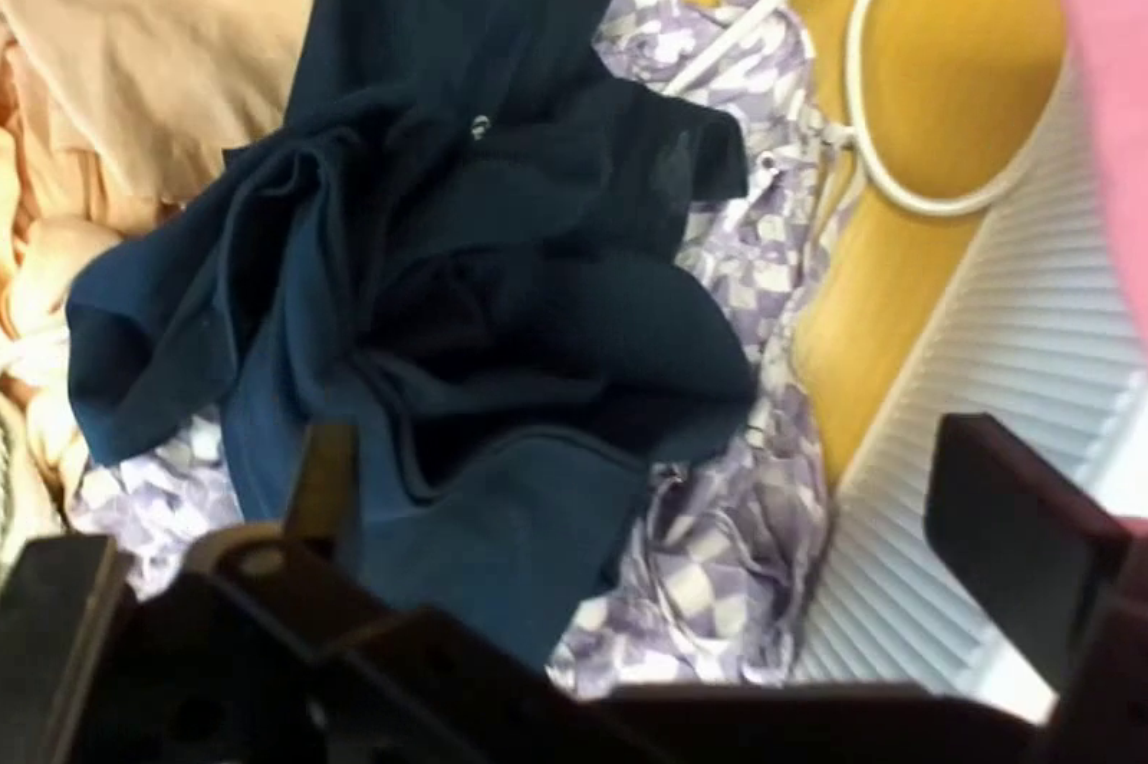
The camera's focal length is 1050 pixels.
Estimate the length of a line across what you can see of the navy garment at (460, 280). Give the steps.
Physical size ≈ 18.2 cm
Endpoints: (260, 142), (713, 454)
Size in the image = √((713 - 260)² + (454 - 142)²) = 550 px
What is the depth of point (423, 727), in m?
0.084
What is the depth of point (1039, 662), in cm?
13.3
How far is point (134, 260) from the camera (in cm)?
34.5
